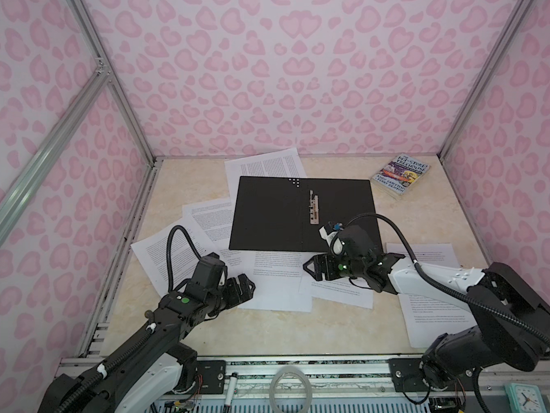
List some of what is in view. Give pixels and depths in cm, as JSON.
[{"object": "colourful paperback book", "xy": [401, 173], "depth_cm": 114.7}, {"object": "coiled clear tube", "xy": [287, 368], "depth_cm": 78.5}]
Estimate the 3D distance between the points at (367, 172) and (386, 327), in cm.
56.0
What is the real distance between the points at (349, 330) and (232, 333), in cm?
31.4
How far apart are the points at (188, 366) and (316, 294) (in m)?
0.39
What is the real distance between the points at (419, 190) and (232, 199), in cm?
67.6
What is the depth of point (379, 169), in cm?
118.3
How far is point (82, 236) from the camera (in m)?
0.87
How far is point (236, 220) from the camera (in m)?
1.04
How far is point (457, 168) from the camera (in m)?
1.20
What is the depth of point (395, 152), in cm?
126.8
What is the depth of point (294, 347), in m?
0.80
